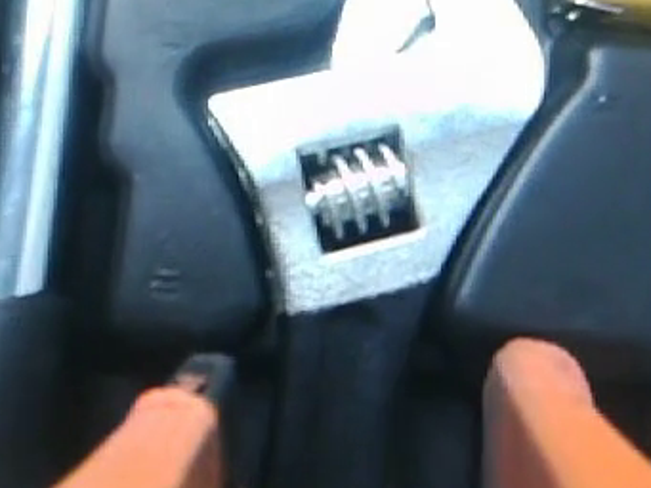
Operator: Length of the straight line joining the spot at pixel (63, 382) and the spot at pixel (480, 117)? (in m) Digits only.
Robot: 0.071
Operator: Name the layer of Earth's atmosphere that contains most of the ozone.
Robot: The stratosphere
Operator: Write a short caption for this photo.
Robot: Adjustable wrench in a black tool case
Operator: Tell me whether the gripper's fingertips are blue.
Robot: No, they are orange.
Operator: Find the distance between the point at (52, 39) and the adjustable wrench at (384, 161). (in m) Digits only.
Robot: 0.051
Operator: What's the distance from my viewpoint to the adjustable wrench at (384, 161)? (in m) Digits only.
Robot: 0.139
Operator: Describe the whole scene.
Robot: A silver adjustable wrench with a dark handle lies in a molded black tray. A shiny metal rod-like object runs along the left side, and a bit of something yellow shows at the top right corner. Two orange gripper fingers reach in from the bottom of the view.
